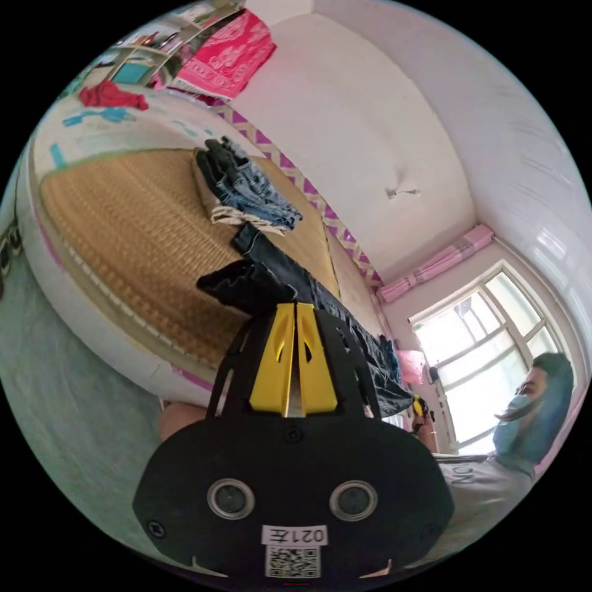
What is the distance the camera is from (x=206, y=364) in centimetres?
34.1

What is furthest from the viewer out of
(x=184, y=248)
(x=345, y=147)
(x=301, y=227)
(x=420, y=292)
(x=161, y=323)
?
(x=420, y=292)

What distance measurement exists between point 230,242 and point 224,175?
0.295 metres

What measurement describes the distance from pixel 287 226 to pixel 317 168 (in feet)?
7.655

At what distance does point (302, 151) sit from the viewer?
7.549ft

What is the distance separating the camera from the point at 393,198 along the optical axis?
266.2cm

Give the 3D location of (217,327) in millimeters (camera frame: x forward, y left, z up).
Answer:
(426, 214, -69)

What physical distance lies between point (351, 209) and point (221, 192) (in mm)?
2957

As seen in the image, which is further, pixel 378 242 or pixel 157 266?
pixel 378 242

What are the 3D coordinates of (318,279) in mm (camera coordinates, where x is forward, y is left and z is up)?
(1186, -131, 147)

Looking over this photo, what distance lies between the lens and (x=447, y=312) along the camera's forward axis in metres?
2.742

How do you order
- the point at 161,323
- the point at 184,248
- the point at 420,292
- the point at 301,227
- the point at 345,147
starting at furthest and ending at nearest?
the point at 420,292 > the point at 345,147 > the point at 301,227 > the point at 184,248 > the point at 161,323

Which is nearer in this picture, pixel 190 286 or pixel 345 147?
pixel 190 286

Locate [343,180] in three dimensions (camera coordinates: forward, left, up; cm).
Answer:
(259.2, -77.5, 212.9)

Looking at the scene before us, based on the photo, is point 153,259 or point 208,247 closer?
point 153,259

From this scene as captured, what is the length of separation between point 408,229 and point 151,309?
13.245 ft

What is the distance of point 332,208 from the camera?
2959 millimetres

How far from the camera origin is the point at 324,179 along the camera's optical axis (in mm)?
2610

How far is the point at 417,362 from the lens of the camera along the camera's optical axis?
203.2 cm

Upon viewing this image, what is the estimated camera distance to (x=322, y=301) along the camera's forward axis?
101.5 cm

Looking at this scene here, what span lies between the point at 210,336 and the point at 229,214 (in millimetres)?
543

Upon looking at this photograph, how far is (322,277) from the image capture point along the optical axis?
127.9cm

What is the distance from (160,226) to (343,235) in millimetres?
3311
